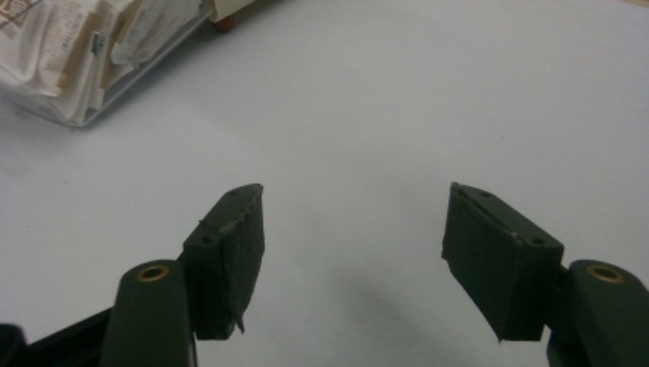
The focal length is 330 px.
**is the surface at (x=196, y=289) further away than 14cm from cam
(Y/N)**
N.

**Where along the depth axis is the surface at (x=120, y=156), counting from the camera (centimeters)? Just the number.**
17.7

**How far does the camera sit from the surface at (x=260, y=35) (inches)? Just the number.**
9.7

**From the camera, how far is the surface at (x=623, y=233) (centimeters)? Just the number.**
15.5

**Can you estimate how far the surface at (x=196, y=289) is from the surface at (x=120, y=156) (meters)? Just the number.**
0.141

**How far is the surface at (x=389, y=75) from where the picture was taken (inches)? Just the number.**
8.7

